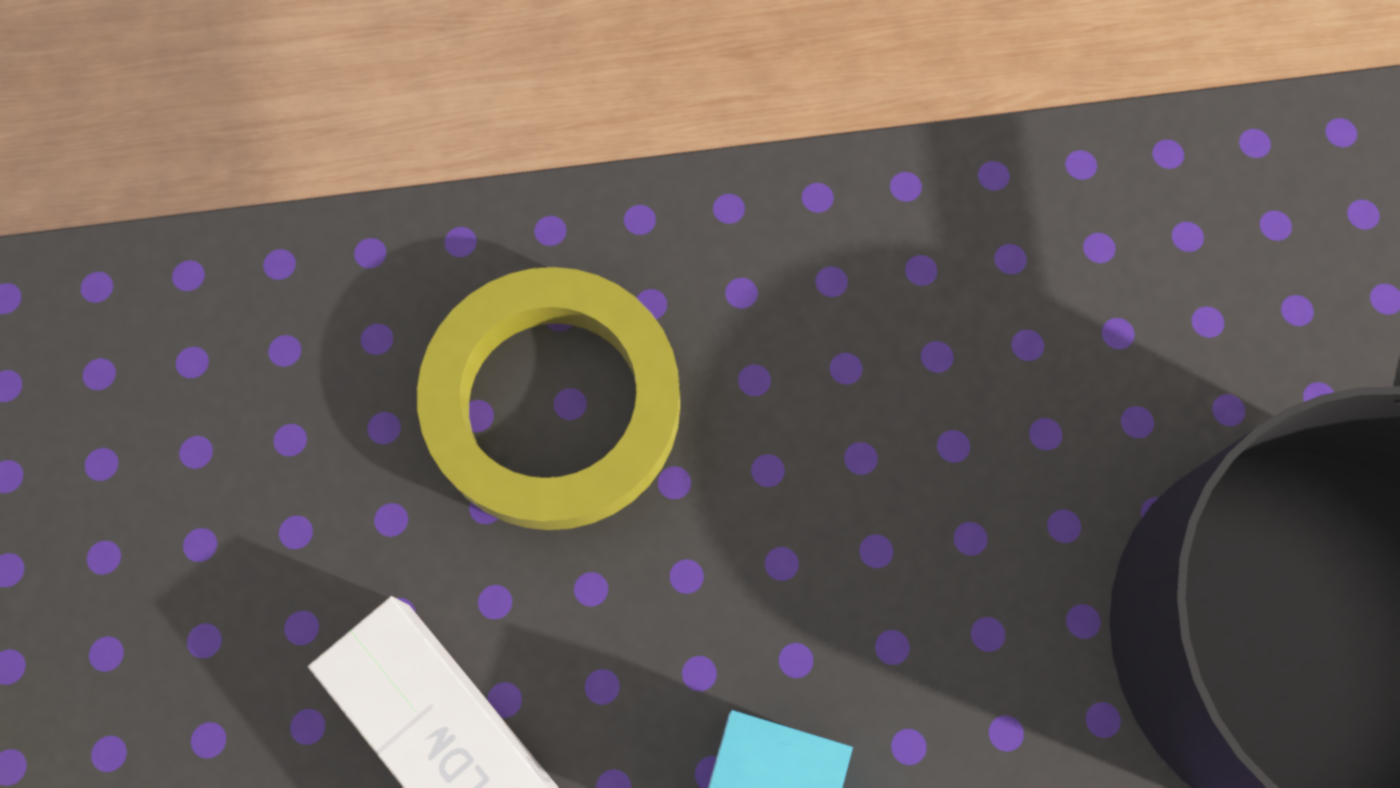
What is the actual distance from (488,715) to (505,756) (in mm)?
17

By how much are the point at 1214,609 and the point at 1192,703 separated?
97mm

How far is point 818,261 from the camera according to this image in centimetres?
63.8

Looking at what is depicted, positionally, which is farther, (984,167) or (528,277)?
(984,167)

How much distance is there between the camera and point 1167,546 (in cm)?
53.1

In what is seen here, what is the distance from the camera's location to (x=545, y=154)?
159.0cm

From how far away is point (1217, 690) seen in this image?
23.06 inches

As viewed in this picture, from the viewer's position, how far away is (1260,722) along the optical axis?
1.911ft

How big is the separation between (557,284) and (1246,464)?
1.024 ft

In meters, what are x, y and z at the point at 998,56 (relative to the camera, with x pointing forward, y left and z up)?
(1.623, -0.348, 0.393)

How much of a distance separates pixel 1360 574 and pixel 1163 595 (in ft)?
0.44

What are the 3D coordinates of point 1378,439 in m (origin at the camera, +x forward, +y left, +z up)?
(0.576, -0.281, -0.019)

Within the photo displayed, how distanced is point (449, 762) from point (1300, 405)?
354 millimetres

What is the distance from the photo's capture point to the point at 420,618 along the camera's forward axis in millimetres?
597

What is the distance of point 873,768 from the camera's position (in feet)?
1.91

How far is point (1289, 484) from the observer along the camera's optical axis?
608 millimetres

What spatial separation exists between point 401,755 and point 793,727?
0.529 ft

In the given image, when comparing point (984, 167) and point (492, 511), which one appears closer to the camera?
point (492, 511)

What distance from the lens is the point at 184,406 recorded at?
24.42 inches

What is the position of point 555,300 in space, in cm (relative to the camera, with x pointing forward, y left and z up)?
(60.8, 6.3, 4.1)
